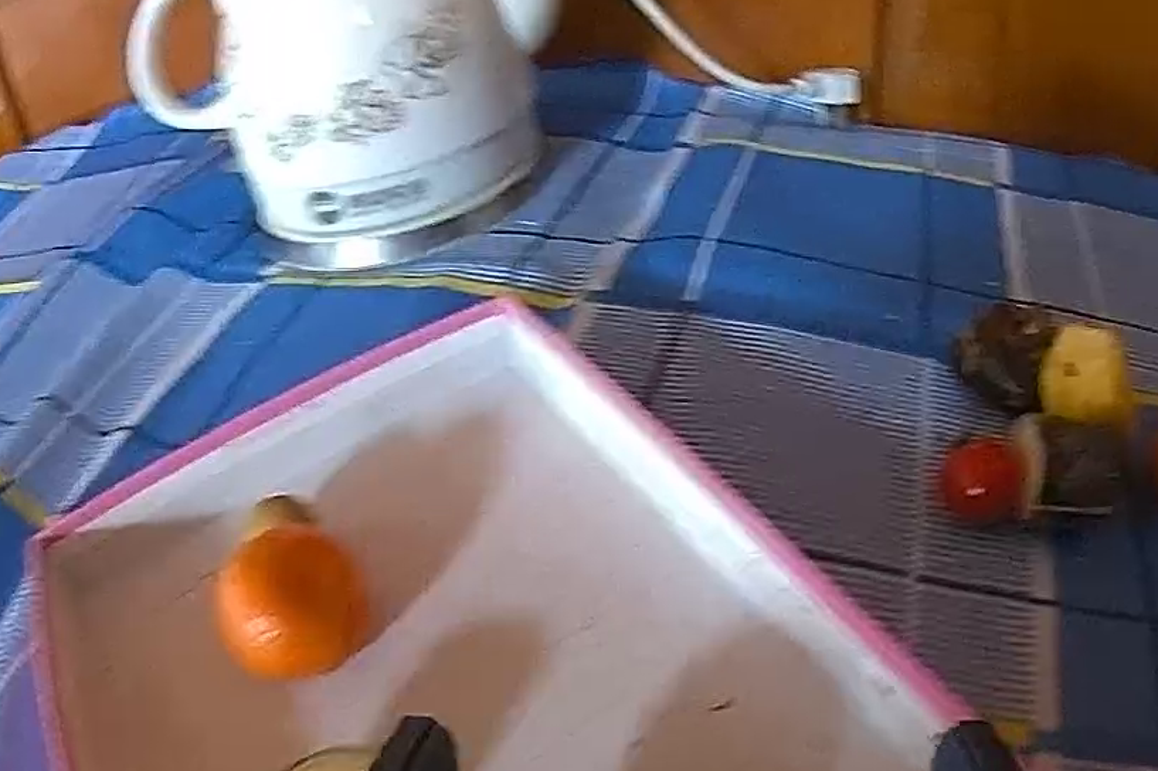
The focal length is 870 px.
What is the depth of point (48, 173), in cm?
51.8
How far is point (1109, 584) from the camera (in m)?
0.246
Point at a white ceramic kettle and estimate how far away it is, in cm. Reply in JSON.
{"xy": [380, 31], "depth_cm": 30.4}
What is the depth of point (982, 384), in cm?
29.4
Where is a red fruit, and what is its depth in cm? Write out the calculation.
Pixel: (978, 479)
Edges: (937, 480), (1024, 480)
Span in pixels = 1024 − 937 = 87 px
Physical span ≈ 2.6 cm
Depth = focal length × physical span / span in pixels = 870 × 2.6 / 87 = 26.0 cm
